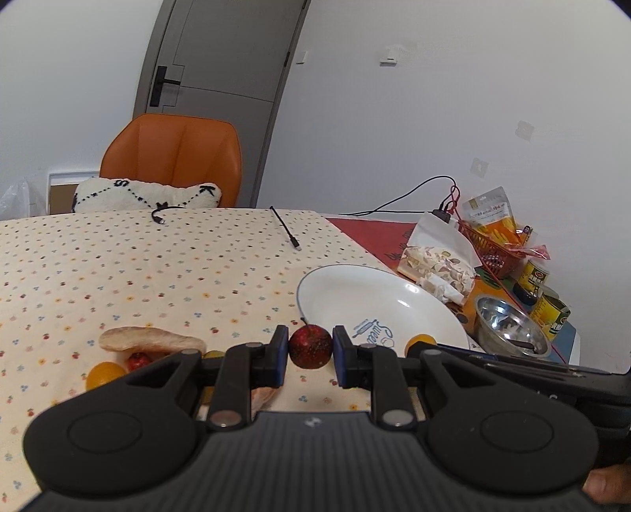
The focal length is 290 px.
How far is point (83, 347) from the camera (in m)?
0.195
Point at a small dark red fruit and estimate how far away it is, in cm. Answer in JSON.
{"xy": [310, 346], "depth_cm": 13.7}
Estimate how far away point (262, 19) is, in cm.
129.5
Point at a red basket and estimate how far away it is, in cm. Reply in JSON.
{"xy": [493, 248], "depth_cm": 67.4}
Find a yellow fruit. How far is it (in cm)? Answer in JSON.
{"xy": [105, 373], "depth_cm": 14.9}
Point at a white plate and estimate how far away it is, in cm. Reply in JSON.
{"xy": [355, 291], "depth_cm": 37.9}
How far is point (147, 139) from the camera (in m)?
0.782
